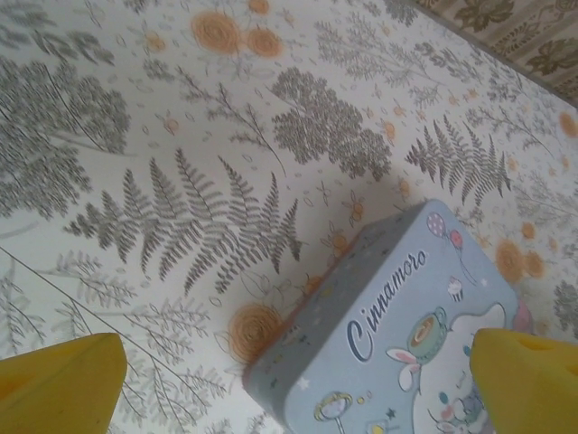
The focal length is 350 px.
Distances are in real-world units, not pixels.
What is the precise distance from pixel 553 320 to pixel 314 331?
1.088ft

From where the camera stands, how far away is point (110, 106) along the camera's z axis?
0.784ft

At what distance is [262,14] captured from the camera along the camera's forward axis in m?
0.31

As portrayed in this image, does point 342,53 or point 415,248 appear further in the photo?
point 342,53

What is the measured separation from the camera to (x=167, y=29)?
0.27m

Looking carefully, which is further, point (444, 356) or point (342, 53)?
point (342, 53)

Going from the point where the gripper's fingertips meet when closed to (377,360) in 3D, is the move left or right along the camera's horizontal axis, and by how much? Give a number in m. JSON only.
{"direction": "right", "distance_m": 0.045}

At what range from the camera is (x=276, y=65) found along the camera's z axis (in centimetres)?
30.5

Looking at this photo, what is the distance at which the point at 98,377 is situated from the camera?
8.3 cm

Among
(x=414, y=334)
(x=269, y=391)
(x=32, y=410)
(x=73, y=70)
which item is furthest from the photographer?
(x=73, y=70)

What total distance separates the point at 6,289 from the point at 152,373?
0.09 meters

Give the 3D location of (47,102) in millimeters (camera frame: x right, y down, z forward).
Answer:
(-157, -74, 223)

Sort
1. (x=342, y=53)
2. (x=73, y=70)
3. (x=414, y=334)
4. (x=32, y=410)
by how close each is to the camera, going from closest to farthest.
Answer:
(x=32, y=410)
(x=414, y=334)
(x=73, y=70)
(x=342, y=53)

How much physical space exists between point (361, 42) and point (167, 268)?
0.950ft

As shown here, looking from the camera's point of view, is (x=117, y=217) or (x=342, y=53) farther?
(x=342, y=53)

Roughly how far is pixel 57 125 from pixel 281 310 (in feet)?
0.64

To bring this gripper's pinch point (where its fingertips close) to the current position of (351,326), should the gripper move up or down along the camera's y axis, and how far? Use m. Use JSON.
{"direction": "down", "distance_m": 0.025}

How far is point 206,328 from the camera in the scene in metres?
0.23

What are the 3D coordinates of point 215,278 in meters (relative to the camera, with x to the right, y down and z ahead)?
(-0.053, 0.042, 0.242)

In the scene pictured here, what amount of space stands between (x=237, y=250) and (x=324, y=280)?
72 millimetres

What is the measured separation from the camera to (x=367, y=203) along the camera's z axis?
0.31m

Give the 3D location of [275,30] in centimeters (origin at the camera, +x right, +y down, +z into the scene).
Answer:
(-1.5, -16.8, 31.4)

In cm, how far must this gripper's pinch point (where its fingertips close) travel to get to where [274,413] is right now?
10.9

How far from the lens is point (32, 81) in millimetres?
222

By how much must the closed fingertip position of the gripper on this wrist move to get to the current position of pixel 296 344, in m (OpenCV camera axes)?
(0.001, 0.041, 0.116)

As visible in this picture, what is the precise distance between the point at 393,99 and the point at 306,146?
0.404 ft

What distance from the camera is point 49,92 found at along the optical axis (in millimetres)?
225
